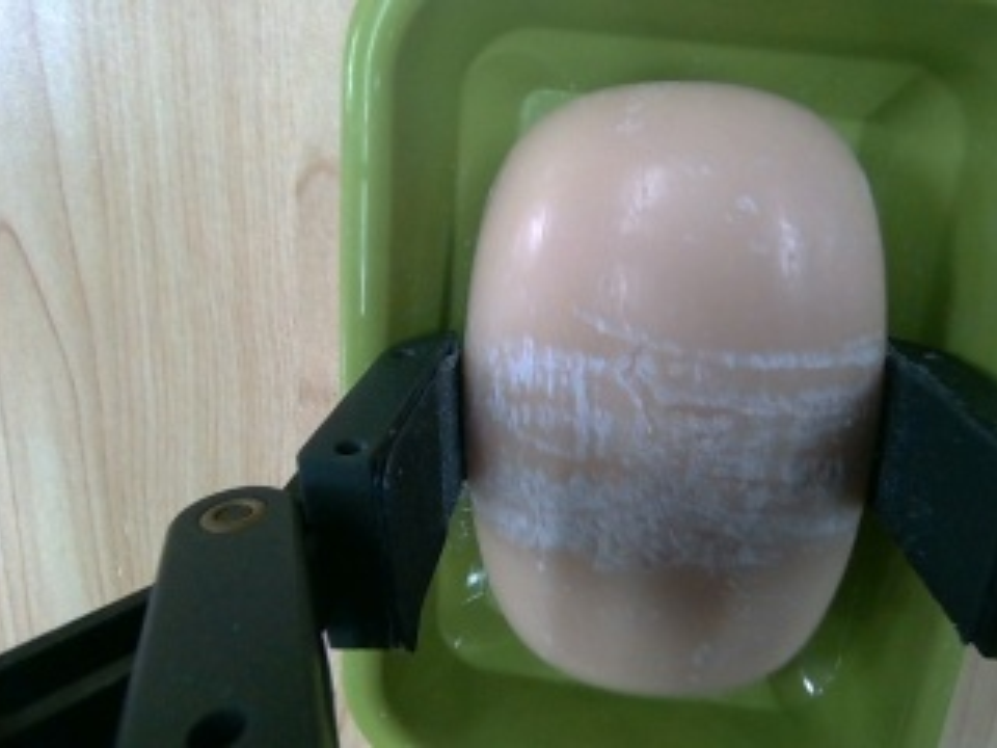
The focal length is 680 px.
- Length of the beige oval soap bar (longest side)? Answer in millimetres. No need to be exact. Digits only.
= 74
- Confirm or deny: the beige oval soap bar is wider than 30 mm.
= yep
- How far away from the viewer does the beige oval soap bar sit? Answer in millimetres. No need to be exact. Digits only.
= 71
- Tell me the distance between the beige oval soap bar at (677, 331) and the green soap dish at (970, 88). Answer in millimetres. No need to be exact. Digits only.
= 57
